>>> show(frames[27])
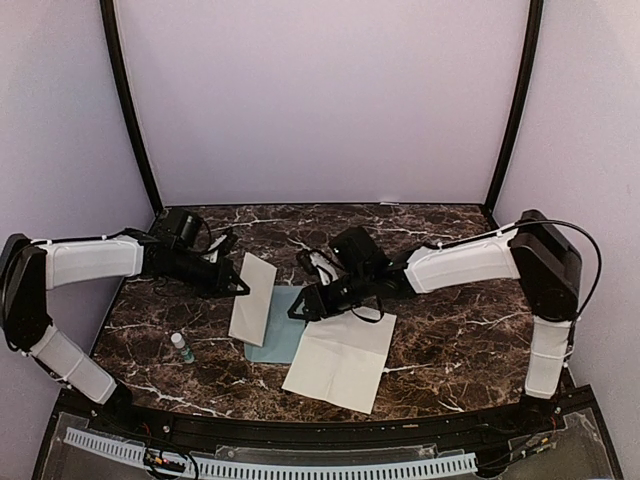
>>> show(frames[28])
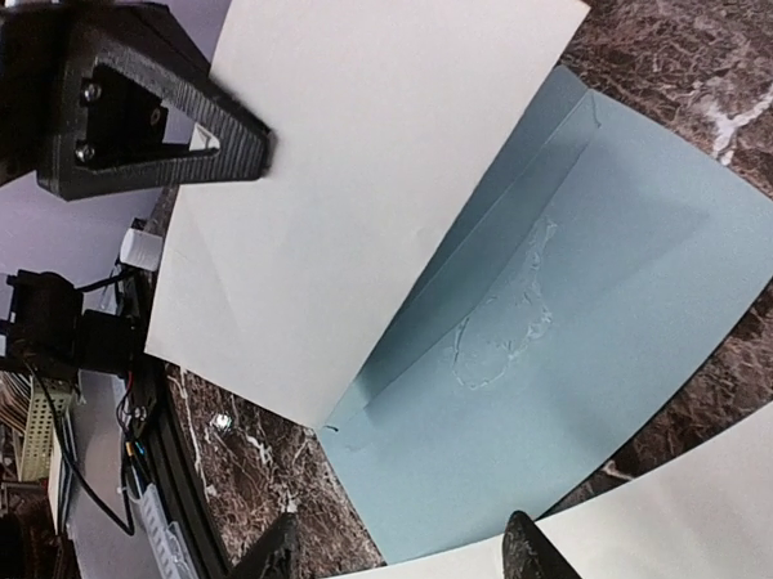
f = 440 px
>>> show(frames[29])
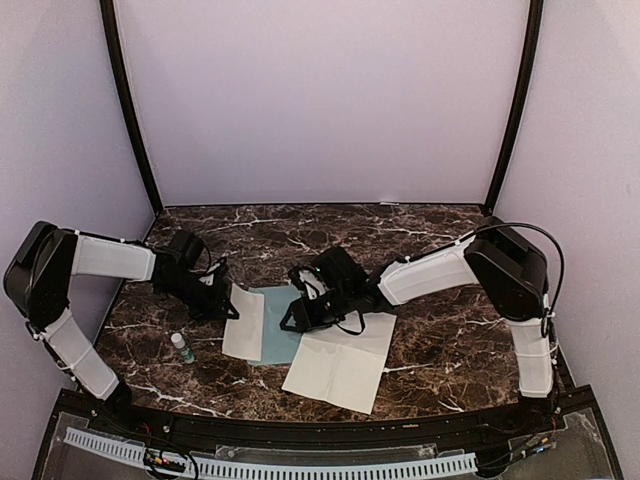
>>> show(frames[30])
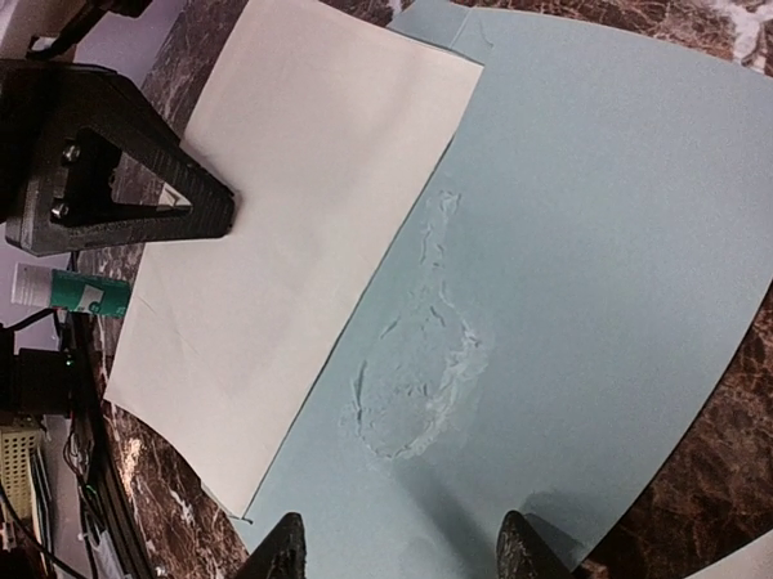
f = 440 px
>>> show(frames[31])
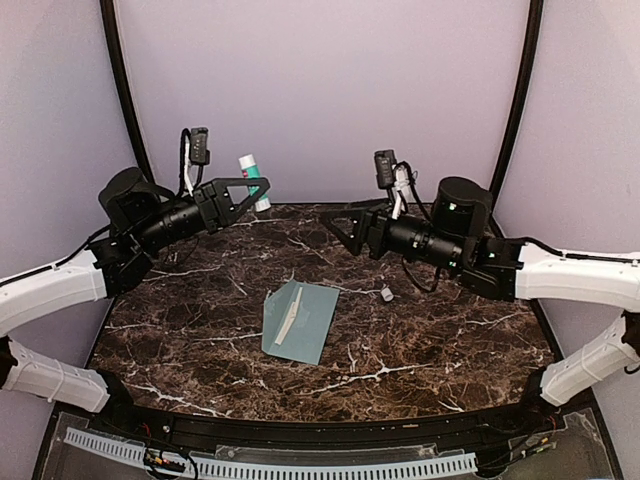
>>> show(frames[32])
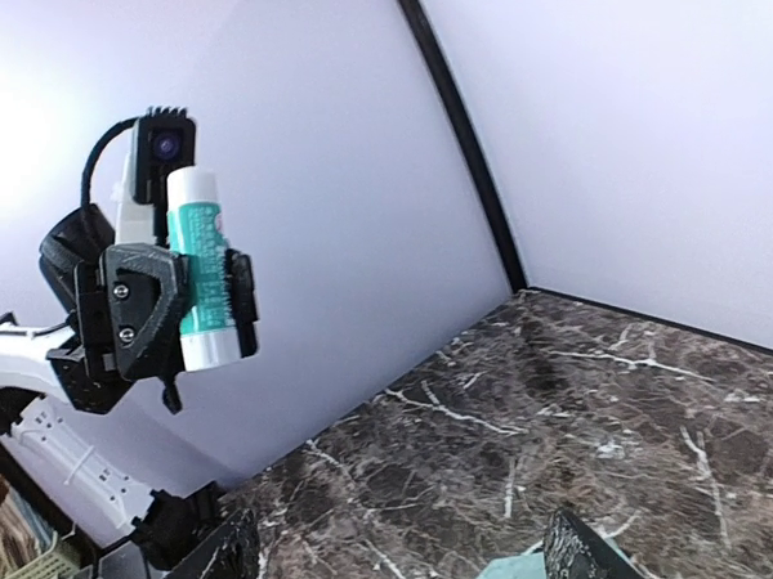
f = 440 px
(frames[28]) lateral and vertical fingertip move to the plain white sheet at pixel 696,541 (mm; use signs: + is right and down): +98, +30
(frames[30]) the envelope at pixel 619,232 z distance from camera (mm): 88
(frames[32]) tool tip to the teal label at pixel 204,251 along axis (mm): 87
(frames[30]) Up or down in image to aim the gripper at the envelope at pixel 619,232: up
